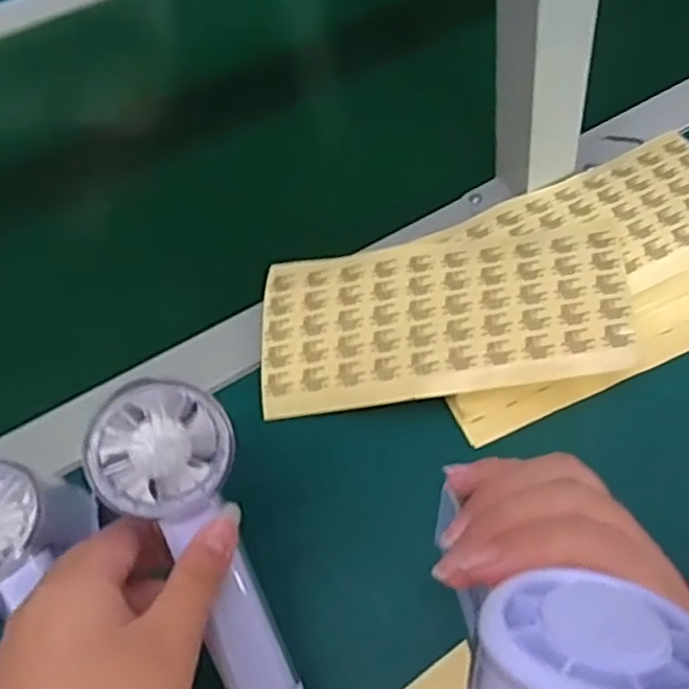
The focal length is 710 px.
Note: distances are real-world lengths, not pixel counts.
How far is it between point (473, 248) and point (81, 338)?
3.090ft

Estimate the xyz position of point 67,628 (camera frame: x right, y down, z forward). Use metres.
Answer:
(-0.096, 0.102, 0.278)

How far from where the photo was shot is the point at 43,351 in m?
1.226

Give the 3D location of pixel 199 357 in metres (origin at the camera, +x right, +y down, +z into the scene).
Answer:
(-0.082, 0.006, 0.445)

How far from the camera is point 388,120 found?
2.886 feet

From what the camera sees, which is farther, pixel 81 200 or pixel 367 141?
pixel 81 200

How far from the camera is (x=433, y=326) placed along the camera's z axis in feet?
1.330

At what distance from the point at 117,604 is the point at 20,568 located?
9.3 centimetres

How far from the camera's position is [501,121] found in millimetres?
441

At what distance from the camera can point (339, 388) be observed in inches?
16.39

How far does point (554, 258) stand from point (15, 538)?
1.012ft

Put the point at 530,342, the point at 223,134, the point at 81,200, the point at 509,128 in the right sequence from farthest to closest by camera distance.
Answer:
the point at 81,200 → the point at 223,134 → the point at 509,128 → the point at 530,342

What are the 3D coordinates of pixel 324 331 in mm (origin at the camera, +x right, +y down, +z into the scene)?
(-8, -8, 429)

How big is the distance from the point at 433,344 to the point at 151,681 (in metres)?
0.213

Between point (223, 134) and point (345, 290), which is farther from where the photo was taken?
point (223, 134)

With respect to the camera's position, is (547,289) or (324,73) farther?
(324,73)

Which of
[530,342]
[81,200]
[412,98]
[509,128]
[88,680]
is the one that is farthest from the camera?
[81,200]

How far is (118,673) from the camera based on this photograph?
27.1 cm

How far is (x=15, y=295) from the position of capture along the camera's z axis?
3.903ft

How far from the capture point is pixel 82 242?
1.193m

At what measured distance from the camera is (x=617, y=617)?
0.538 feet

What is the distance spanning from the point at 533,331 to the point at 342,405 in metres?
0.118

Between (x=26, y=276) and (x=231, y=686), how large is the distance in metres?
0.997
